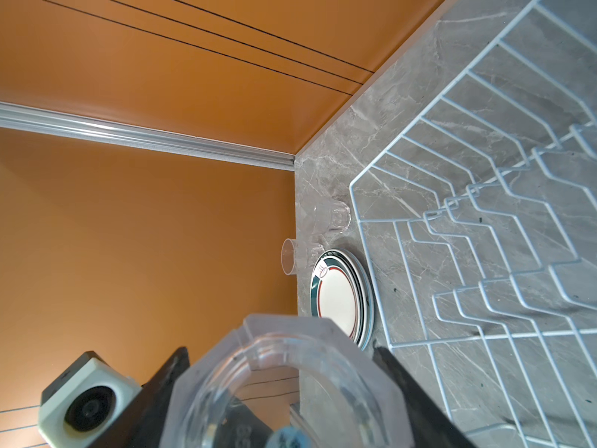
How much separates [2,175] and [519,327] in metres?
1.003

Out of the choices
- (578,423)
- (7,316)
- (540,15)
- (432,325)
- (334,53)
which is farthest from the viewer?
(7,316)

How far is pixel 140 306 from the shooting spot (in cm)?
63.6

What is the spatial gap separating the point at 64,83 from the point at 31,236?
0.345 metres

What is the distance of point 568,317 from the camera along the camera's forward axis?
250 millimetres

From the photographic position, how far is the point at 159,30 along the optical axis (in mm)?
413

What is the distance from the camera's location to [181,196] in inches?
28.43

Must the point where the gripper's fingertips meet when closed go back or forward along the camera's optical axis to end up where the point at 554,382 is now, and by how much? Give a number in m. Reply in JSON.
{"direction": "forward", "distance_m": 0.162}

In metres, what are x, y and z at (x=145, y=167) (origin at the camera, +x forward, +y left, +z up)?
(0.692, 0.443, 0.152)

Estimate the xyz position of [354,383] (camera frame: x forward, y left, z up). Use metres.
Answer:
(0.079, -0.017, -0.045)

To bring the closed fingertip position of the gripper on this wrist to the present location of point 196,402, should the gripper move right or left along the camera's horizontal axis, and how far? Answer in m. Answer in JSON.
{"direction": "left", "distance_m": 0.023}

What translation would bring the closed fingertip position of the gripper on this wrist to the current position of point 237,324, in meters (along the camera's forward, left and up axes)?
(0.638, 0.174, -0.226)

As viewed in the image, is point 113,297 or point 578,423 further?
point 113,297

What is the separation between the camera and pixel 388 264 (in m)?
0.449

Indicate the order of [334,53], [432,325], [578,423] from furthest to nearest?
[334,53] → [432,325] → [578,423]

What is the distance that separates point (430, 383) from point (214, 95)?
658 millimetres

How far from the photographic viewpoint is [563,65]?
0.853 feet

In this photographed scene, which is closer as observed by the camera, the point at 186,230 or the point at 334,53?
the point at 334,53

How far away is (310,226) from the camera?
71.3cm

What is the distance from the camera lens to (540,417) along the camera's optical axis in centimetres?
26.6

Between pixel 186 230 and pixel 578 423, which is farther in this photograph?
pixel 186 230

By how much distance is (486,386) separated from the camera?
0.308 m

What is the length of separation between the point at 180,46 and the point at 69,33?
0.184 metres

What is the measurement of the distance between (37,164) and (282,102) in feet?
2.075

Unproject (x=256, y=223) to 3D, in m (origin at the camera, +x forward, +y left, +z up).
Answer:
(0.809, 0.138, 0.004)

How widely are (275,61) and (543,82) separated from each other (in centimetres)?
40.8

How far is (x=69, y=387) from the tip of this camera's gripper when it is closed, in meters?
0.118
